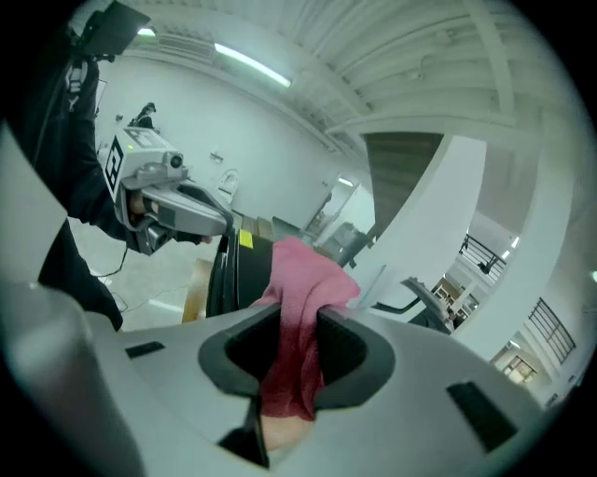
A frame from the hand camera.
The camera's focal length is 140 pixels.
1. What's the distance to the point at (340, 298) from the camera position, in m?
I'd say 0.098 m.
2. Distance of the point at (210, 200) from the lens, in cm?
Somewhere near 15.3 cm.
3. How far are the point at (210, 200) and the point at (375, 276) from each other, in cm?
Estimated: 144.3 cm.
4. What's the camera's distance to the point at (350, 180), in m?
About 3.748 m from the camera.
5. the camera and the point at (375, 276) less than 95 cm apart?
no
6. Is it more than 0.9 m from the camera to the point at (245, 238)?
no
